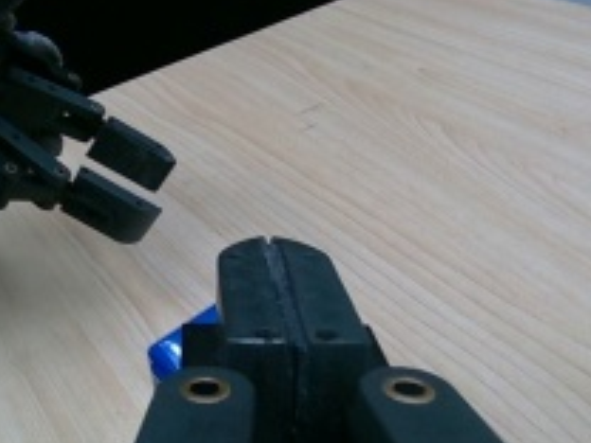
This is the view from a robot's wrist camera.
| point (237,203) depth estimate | 38.0 centimeters. |
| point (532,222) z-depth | 35.3 centimeters. |
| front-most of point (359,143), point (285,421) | Point (285,421). |
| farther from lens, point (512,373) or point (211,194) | Point (211,194). |
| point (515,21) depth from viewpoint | 56.0 centimeters. |
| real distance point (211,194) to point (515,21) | 33.1 centimeters. |
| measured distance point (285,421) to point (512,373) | 22.3 centimeters. |
